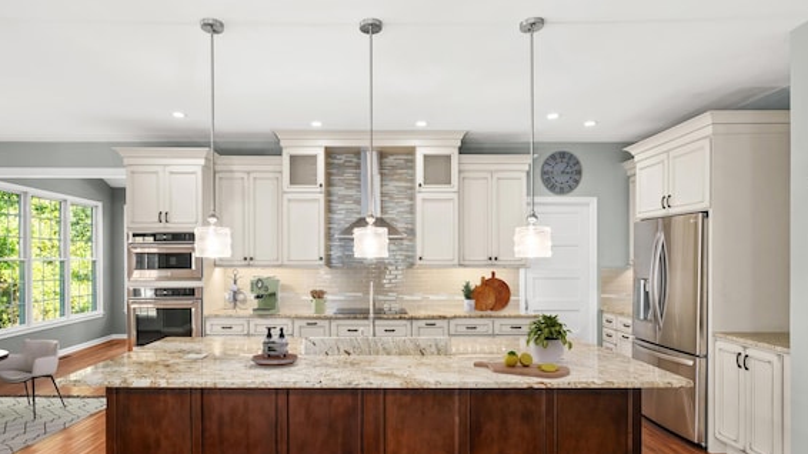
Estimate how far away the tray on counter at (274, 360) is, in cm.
289.3
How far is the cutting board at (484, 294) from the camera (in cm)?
558.2
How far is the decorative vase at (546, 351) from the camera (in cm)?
283.2
